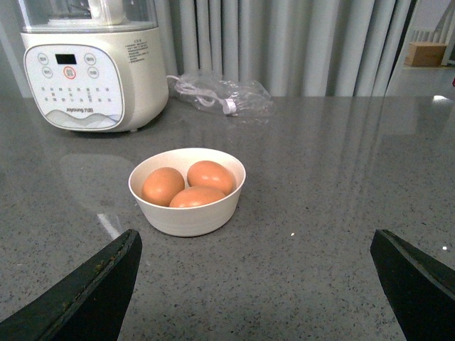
how far do I still have to push forward to be even with the white bowl near (192, 222)
In centimetres, please. Just the number.
12.2
Are you pointing at the egg near (204, 173) closely enough that the miss is under 3.5 centimetres? Yes or no?
no
What advance is still needed to bring the fingertips level with the egg near (204, 173) (centimetres)? Just the number.
18.4
What lateral correction lines the TCP up with the white bowl near (192, 222) (centimetres)? Just the number. Count right as positive.
-4.0
